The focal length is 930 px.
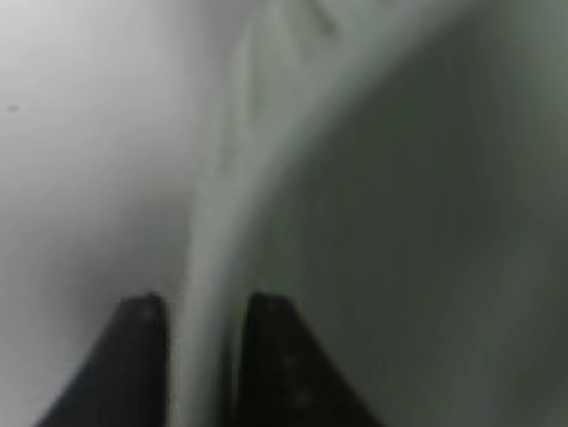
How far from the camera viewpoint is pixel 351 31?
14.4cm

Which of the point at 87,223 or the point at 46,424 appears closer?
the point at 46,424

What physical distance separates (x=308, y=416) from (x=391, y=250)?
0.07 meters

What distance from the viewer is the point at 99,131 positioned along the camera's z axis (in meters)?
0.15

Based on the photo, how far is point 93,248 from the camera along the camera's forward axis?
155 millimetres

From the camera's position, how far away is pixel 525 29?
14.6 centimetres

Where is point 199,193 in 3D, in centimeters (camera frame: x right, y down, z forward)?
(-1.4, -0.3, 15.4)

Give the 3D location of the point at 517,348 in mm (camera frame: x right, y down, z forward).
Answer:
(40, 23, 169)

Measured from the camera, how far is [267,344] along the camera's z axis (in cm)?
10.4

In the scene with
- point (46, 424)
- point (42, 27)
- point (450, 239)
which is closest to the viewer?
point (46, 424)

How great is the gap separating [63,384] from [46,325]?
0.039 ft

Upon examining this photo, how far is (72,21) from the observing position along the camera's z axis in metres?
0.14

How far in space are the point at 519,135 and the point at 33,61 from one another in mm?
79

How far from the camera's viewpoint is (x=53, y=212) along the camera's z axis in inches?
5.96

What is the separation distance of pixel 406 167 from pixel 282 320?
5.0 centimetres

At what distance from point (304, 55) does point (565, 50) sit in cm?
4.0

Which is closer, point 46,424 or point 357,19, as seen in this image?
point 46,424

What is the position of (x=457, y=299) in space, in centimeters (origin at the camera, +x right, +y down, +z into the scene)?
(2.9, 1.4, 16.4)

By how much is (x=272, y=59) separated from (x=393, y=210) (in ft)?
0.10

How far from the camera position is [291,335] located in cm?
10.7

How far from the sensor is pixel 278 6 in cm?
14.3

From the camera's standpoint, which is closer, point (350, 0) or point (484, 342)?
point (350, 0)

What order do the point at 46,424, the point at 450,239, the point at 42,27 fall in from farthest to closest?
the point at 450,239, the point at 42,27, the point at 46,424
